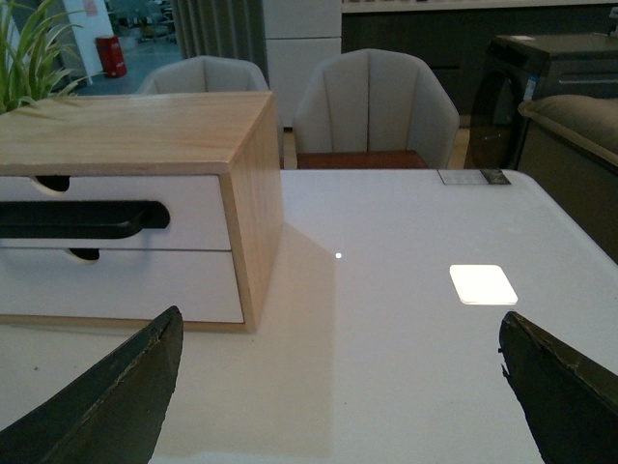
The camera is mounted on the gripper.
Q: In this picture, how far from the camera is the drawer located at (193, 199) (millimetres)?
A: About 348 mm.
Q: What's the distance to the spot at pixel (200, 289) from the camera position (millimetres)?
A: It's 407 mm away.
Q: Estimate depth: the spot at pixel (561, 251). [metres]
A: I'd estimate 0.592 m.
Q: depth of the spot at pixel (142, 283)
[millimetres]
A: The depth is 408 mm.
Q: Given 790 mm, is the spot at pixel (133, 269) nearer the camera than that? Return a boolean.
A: true
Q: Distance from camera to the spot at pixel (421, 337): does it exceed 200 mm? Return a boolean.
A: true
